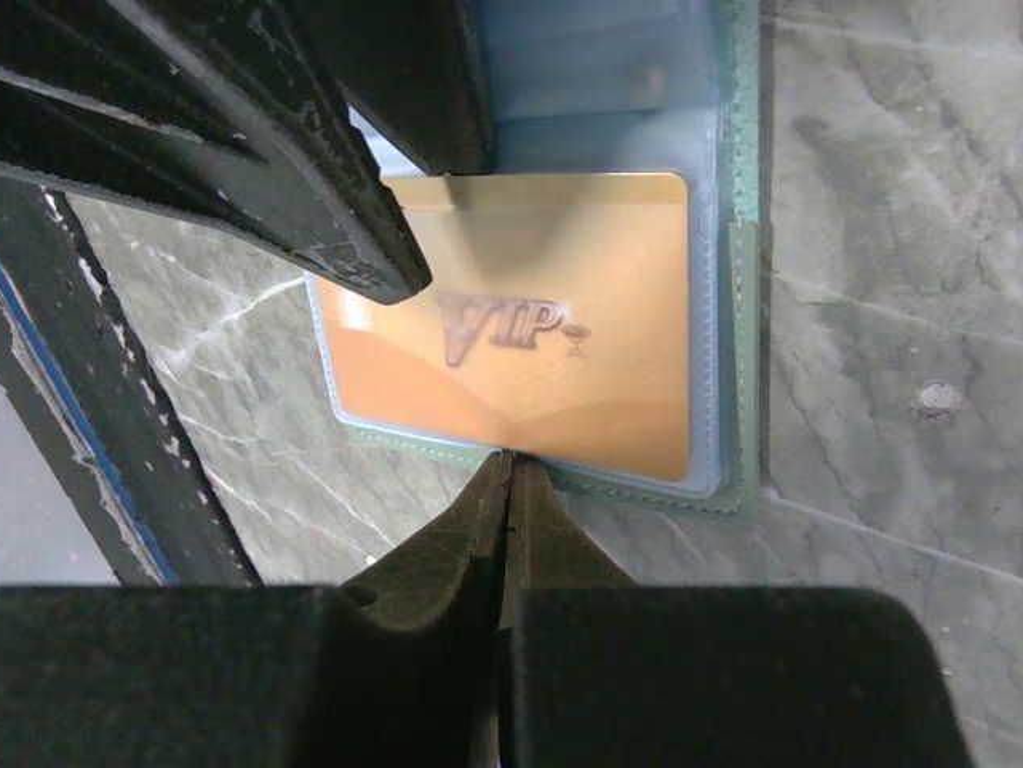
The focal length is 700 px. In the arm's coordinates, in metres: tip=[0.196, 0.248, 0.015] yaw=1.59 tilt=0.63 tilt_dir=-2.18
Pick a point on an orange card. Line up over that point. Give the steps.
Orange card: at (529, 359)
Going straight down, the gripper lands at: (530, 452)
Offset right in the image ~ 0.005 m
Offset up in the image ~ 0.029 m
Image right, in the arm's axes = (cos(yaw), sin(yaw)) = (cos(1.59), sin(1.59)) = (-0.019, 1.000)
Image up, in the arm's axes = (-sin(yaw), cos(yaw)) = (-1.000, -0.019)
Move = offset right * image right + offset up * image up = 0.005 * (-0.019, 1.000) + 0.029 * (-1.000, -0.019) = (-0.029, 0.004) m
New position = tip + move = (0.196, 0.248) + (-0.029, 0.004) = (0.167, 0.252) m
Distance to move = sqrt((-0.029)**2 + 0.004**2) = 0.029 m
Lined up before the move (within 0.02 m)? 0.029 >= 0.02, so no
